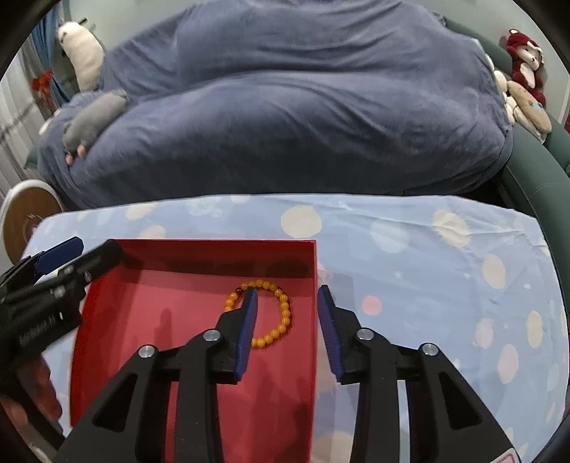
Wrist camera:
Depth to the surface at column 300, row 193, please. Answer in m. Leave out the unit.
0.745
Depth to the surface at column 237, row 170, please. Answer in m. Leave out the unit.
0.676
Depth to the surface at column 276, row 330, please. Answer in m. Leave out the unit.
0.178
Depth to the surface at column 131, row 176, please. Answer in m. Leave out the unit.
0.670
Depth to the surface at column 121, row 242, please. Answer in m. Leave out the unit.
0.199
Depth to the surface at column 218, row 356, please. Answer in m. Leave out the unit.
0.072
